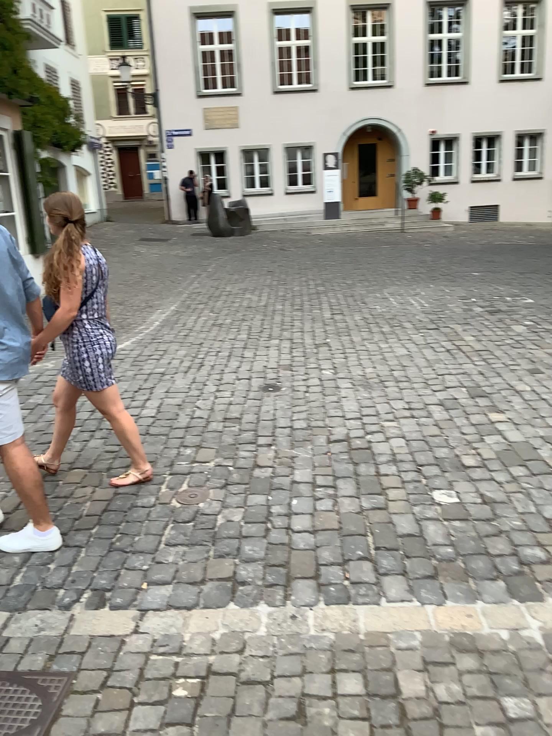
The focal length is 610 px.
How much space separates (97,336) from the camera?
10.9ft

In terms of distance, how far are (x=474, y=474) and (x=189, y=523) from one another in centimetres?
163

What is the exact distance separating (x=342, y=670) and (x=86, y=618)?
105cm

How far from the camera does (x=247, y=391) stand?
4.97 m

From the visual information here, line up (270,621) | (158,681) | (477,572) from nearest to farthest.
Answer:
(158,681)
(270,621)
(477,572)

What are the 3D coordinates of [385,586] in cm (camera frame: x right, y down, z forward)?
(46, 94, 261)

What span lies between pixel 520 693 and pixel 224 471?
2.02 meters

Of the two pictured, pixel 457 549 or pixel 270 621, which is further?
pixel 457 549

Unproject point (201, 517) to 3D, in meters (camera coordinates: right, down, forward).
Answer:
(-0.39, 0.79, 3.18)

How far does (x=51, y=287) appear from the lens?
2.99 meters

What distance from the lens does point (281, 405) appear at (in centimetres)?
466

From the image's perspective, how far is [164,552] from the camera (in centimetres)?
290

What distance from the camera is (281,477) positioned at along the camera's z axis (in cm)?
358

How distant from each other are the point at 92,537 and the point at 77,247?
145 centimetres

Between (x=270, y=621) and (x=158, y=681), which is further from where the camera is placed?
(x=270, y=621)

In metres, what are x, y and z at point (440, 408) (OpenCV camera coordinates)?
(1.18, 0.31, 4.47)

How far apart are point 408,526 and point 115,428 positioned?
168cm

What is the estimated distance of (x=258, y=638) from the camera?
92.2 inches

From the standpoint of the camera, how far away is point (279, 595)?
102 inches

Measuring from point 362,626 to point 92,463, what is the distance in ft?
6.97

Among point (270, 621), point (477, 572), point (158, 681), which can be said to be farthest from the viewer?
point (477, 572)

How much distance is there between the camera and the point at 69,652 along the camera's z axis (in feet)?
7.50
